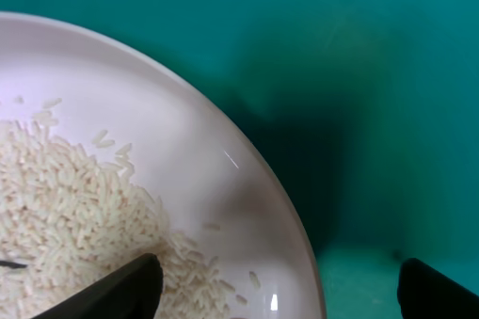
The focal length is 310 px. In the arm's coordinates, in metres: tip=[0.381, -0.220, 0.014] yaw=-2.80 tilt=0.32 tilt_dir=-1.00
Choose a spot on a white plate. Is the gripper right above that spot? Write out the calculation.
White plate: pixel (47, 59)
Going straight down, the gripper lands at: (279, 263)
Gap right in the image ~ -0.071 m
Gap up in the image ~ 0.064 m
Image right, in the arm's axes = (cos(yaw), sin(yaw)) = (cos(-2.80), sin(-2.80)) = (-0.942, -0.335)
Image up, in the arm's axes = (-sin(yaw), cos(yaw)) = (0.335, -0.942)
Move = gap right * image right + gap up * image up = -0.071 * (-0.942, -0.335) + 0.064 * (0.335, -0.942) = (0.088, -0.037) m
Goal = tip + move = (0.381, -0.220) + (0.088, -0.037) = (0.469, -0.257) m
Length of the move = sqrt(0.088**2 + (-0.037)**2) = 0.095 m
Lined up (within 0.02 m)? 0.095 >= 0.02, so no
